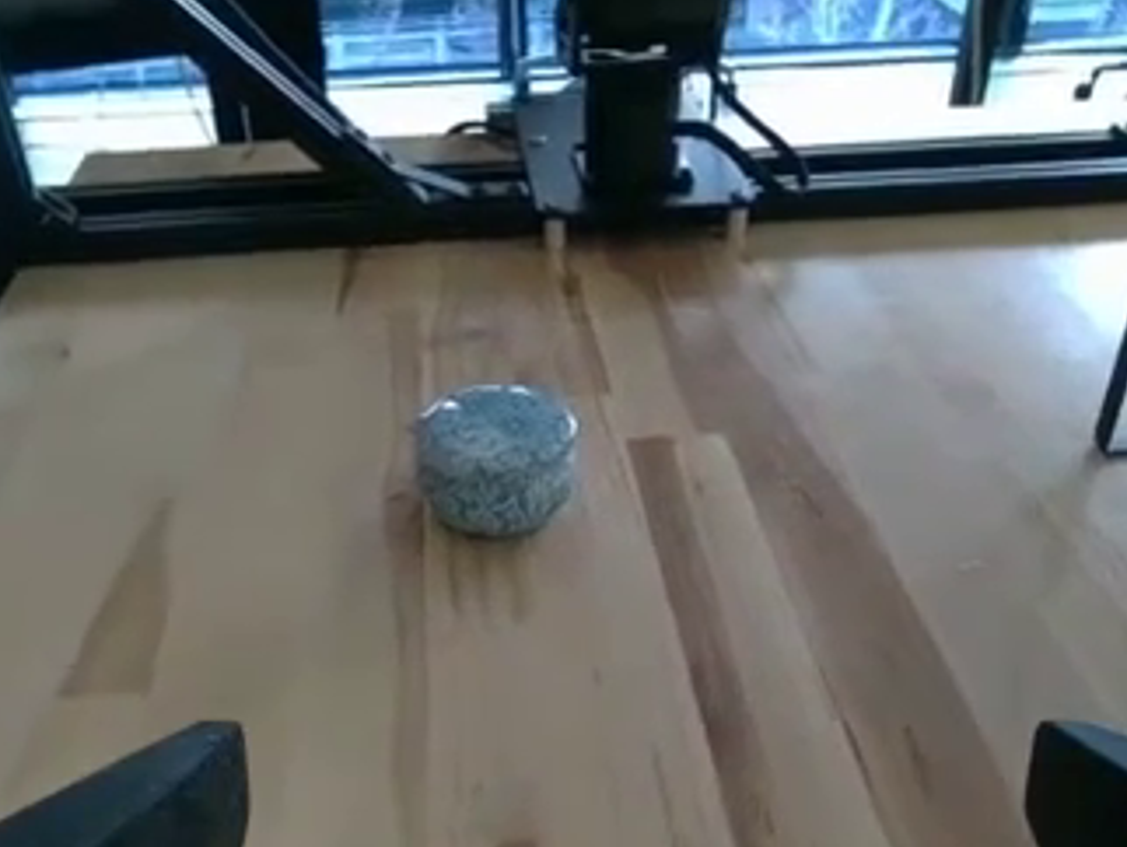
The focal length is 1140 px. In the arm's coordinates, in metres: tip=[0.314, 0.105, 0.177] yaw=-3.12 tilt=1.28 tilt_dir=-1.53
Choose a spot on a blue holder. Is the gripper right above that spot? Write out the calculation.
Blue holder: pixel (498, 460)
Where the gripper would land: below the picture
Gap right in the picture ≈ -0.041 m
Gap up in the picture ≈ 0.285 m
Picture right, in the arm's axes = (cos(yaw), sin(yaw)) = (cos(-3.12), sin(-3.12)) = (-1.000, -0.022)
Picture up, in the arm's axes = (-sin(yaw), cos(yaw)) = (0.022, -1.000)
Move = gap right * picture right + gap up * picture up = -0.041 * (-1.000, -0.022) + 0.285 * (0.022, -1.000) = (0.047, -0.284) m
Goal = tip + move = (0.314, 0.105) + (0.047, -0.284) = (0.361, -0.179) m
Length of the move = sqrt(0.047^2 + (-0.284)^2) = 0.288 m
Lined up (within 0.02 m)? 0.288 >= 0.02, so no
